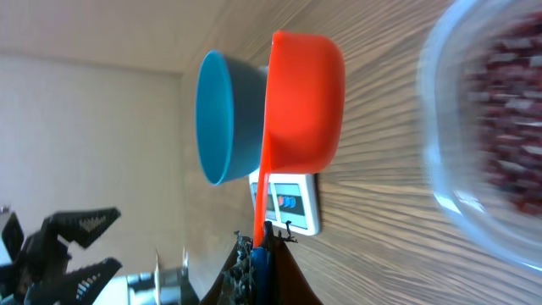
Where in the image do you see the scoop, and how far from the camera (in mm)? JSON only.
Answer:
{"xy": [306, 101], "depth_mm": 99}

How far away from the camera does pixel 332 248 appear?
12.00 inches

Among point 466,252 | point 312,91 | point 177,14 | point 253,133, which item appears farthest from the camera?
point 177,14

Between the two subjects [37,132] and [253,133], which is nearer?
[253,133]

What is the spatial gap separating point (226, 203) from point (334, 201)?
36.7 centimetres

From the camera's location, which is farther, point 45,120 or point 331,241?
point 45,120

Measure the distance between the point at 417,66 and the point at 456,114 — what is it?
0.10 meters

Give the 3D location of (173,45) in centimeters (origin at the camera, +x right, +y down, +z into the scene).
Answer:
(-28.5, -31.5, 81.5)

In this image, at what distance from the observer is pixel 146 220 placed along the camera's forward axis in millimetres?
1023

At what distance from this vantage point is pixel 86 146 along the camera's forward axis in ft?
3.03

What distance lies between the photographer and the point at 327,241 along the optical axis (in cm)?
31.2

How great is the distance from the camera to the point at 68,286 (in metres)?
0.28

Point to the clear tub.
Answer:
[490, 127]

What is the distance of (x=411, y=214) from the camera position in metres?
0.22

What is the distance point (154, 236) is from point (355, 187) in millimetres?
963

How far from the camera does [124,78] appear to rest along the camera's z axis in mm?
982

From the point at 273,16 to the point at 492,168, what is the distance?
1.179 ft

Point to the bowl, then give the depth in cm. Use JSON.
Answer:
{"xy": [215, 119], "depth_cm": 42.5}

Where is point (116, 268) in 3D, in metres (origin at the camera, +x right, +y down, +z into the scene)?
(-0.172, 0.132, 0.308)

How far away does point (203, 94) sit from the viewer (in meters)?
0.41
